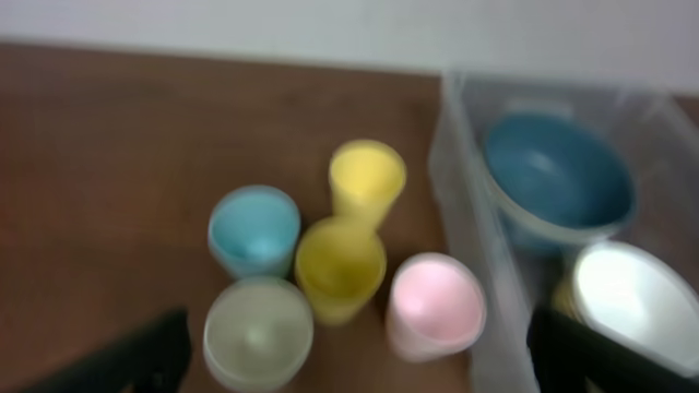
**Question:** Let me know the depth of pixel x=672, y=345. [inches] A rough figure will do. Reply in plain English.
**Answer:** Pixel x=672, y=345 sits about 13 inches away.

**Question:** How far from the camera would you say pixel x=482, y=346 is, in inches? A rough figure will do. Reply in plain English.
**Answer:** That's 13 inches.

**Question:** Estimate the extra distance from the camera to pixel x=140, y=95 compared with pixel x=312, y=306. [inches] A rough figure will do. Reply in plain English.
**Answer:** Just about 7 inches.

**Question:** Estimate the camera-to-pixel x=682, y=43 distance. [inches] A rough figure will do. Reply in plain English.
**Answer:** Maybe 23 inches.

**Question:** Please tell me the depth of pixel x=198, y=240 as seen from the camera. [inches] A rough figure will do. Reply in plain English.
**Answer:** The depth is 15 inches.

